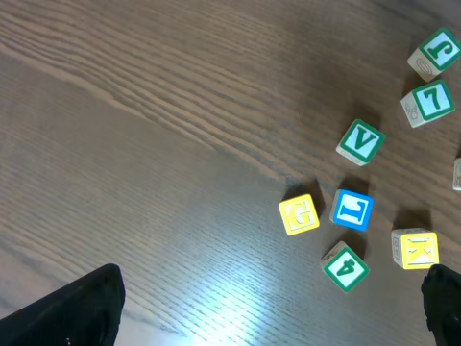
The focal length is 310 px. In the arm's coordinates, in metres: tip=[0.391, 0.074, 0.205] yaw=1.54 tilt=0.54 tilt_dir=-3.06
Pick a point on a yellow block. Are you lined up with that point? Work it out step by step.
Yellow block: pixel (297, 208)
Where the gripper would land: (283, 227)
Offset right in the image ≈ 0.013 m
Offset up in the image ≈ 0.016 m
Image right, in the arm's axes = (cos(yaw), sin(yaw)) = (cos(1.54), sin(1.54)) = (0.031, 1.000)
Image up, in the arm's axes = (-sin(yaw), cos(yaw)) = (-1.000, 0.031)
Move = offset right × image right + offset up × image up = 0.013 × (0.031, 1.000) + 0.016 × (-1.000, 0.031) = (-0.016, 0.013) m
New position = tip + move = (0.391, 0.074) + (-0.016, 0.013) = (0.375, 0.087) m
Distance to move = √((-0.016)² + 0.013²) = 0.021 m
Lined up (within 0.02 m)? 0.021 ≥ 0.02, so no
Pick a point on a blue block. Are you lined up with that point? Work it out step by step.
Blue block: pixel (351, 208)
Where the gripper would land: (283, 227)
Offset right in the image ≈ 0.059 m
Offset up in the image ≈ 0.018 m
Image right, in the arm's axes = (cos(yaw), sin(yaw)) = (cos(1.54), sin(1.54)) = (0.031, 1.000)
Image up, in the arm's axes = (-sin(yaw), cos(yaw)) = (-1.000, 0.031)
Move = offset right × image right + offset up × image up = 0.059 × (0.031, 1.000) + 0.018 × (-1.000, 0.031) = (-0.016, 0.060) m
New position = tip + move = (0.391, 0.074) + (-0.016, 0.060) = (0.375, 0.134) m
Distance to move = √((-0.016)² + 0.060²) = 0.062 m
Lined up (within 0.02 m)? 0.062 ≥ 0.02, so no
